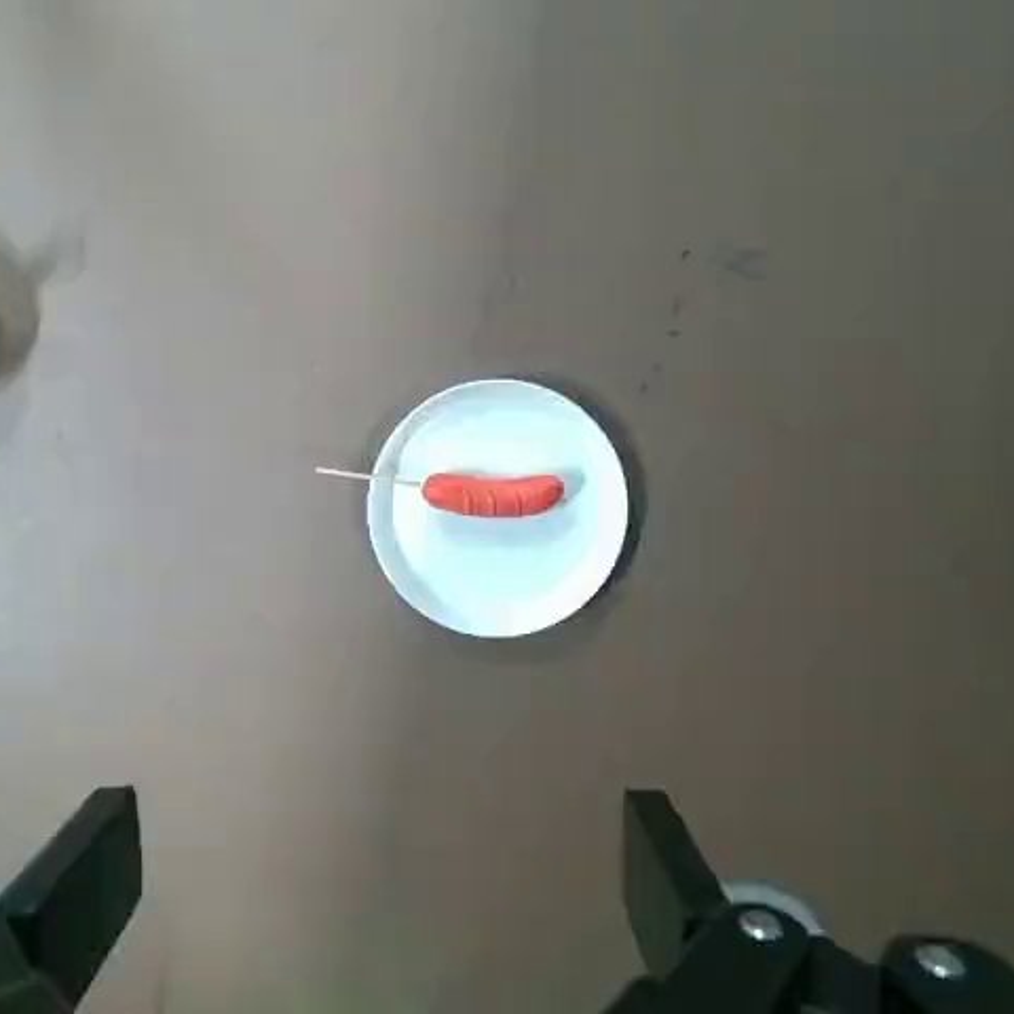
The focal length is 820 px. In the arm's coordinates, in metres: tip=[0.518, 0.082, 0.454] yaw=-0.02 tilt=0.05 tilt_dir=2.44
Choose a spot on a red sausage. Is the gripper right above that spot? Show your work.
Red sausage: at (463, 495)
Spot straight below the gripper: (447, 534)
Error right in the picture ≈ 0.012 m
Error up in the picture ≈ 0.031 m
Picture right, in the arm's axes = (cos(yaw), sin(yaw)) = (cos(-0.02), sin(-0.02)) = (1.000, -0.020)
Picture up, in the arm's axes = (-sin(yaw), cos(yaw)) = (0.020, 1.000)
Move = error right * picture right + error up * picture up = 0.012 * (1.000, -0.020) + 0.031 * (0.020, 1.000) = (0.013, 0.031) m
Goal = tip + move = (0.518, 0.082) + (0.013, 0.031) = (0.531, 0.113) m
Length of the move = sqrt(0.013^2 + 0.031^2) = 0.034 m
Lined up (within 0.02 m)? 0.034 >= 0.02, so no
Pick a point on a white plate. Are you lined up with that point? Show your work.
White plate: at (482, 575)
Spot straight below the gripper: (447, 534)
Error right in the picture ≈ 0.026 m
Error up in the picture ≈ -0.029 m
Picture right, in the arm's axes = (cos(yaw), sin(yaw)) = (cos(-0.02), sin(-0.02)) = (1.000, -0.020)
Picture up, in the arm's axes = (-sin(yaw), cos(yaw)) = (0.020, 1.000)
Move = error right * picture right + error up * picture up = 0.026 * (1.000, -0.020) + (-0.029) * (0.020, 1.000) = (0.025, -0.030) m
Goal = tip + move = (0.518, 0.082) + (0.025, -0.030) = (0.543, 0.052) m
Length of the move = sqrt(0.025^2 + (-0.030)^2) = 0.039 m
Lined up (within 0.02 m)? 0.039 >= 0.02, so no
